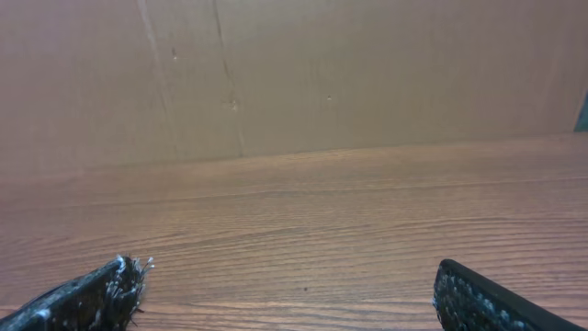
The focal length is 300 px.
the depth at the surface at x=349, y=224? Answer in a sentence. From the lens, the surface at x=349, y=224 is about 40.3 cm away.
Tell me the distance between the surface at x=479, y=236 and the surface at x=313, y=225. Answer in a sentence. In the real scene, the surface at x=479, y=236 and the surface at x=313, y=225 are separated by 20.2 cm, point to point.
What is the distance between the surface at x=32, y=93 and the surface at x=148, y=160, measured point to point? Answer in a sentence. The Euclidean distance from the surface at x=32, y=93 to the surface at x=148, y=160 measures 27.4 cm.
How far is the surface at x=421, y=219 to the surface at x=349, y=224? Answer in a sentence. The estimated distance from the surface at x=349, y=224 to the surface at x=421, y=219 is 9.5 cm.
